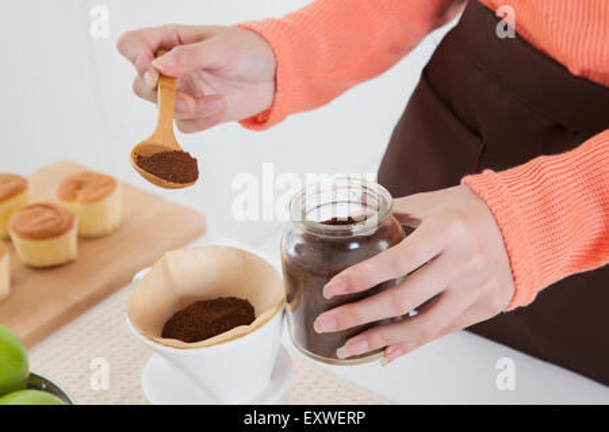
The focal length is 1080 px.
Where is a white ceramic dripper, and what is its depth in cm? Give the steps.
Position in the image: (225, 351)
Endpoints: (156, 264), (269, 378)
Size in pixels = sqrt((269 - 156)^2 + (378 - 264)^2) = 161 px
Real size ≈ 11.4 cm
Distance = focal length * real size / size in pixels = 1080 * 11.4 / 161 = 76.5 cm
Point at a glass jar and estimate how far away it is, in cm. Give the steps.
Position in the image: (330, 251)
Endpoints: (310, 356), (351, 178)
Size in pixels = sqrt((351 - 310)^2 + (356 - 178)^2) = 183 px
Real size ≈ 12.4 cm
Distance = focal length * real size / size in pixels = 1080 * 12.4 / 183 = 73.2 cm
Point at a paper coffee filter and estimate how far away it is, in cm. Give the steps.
Position in the image: (203, 285)
Endpoints: (127, 302), (280, 278)
Size in pixels = sqrt((280 - 127)^2 + (302 - 278)^2) = 155 px
Real size ≈ 11.6 cm
Distance = focal length * real size / size in pixels = 1080 * 11.6 / 155 = 80.8 cm
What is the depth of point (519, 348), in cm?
95.3
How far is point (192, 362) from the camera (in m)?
0.757
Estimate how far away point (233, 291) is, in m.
0.827
